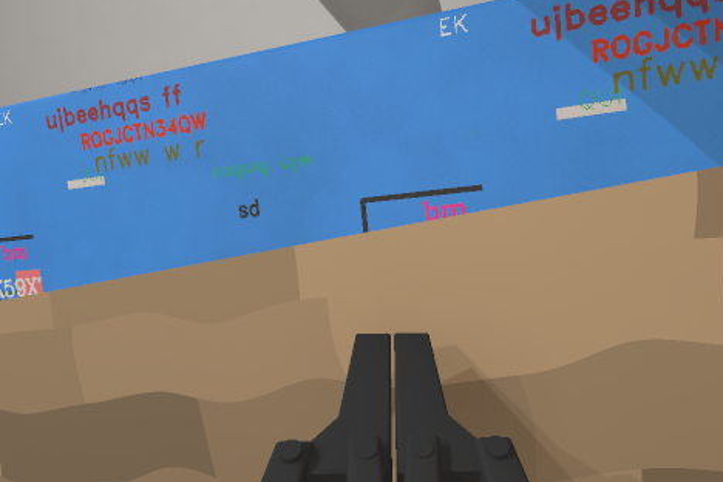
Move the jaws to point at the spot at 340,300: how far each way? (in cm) Move 1.7 cm to the left and 1.1 cm up.
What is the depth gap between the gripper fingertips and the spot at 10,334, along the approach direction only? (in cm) Roughly 4.3 cm.
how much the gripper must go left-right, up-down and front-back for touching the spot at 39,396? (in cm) Go 14.4 cm to the left, 4.5 cm down and 3.0 cm forward.
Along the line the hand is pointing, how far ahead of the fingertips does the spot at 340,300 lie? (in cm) I'd say 1.7 cm.
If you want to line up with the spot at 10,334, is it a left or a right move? Left!
